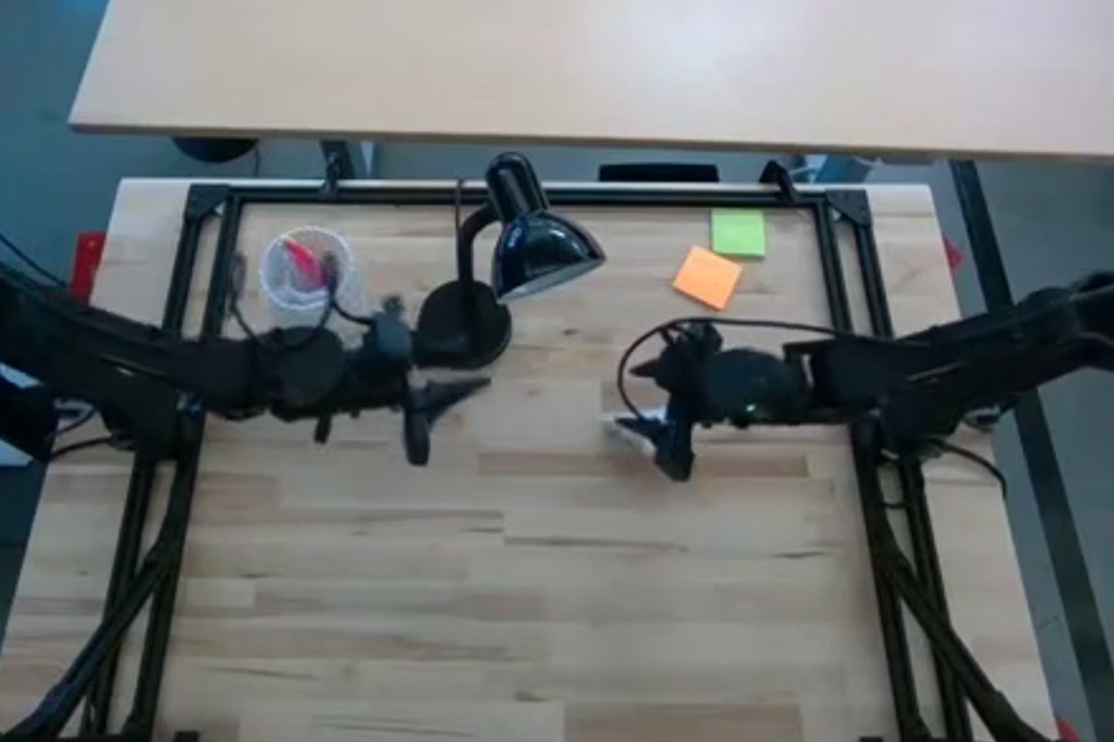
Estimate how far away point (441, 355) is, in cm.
85.5
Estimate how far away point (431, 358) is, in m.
0.857
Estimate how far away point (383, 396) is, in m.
0.805
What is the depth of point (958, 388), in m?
0.856
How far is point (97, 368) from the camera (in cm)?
84.5
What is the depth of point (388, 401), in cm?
81.1
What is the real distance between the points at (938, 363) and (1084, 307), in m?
0.148
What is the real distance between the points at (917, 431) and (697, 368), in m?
0.267
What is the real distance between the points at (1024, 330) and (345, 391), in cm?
61.8
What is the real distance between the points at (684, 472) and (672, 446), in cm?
3.3
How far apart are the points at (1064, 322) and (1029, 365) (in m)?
0.120
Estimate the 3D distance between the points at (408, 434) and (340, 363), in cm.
10.3
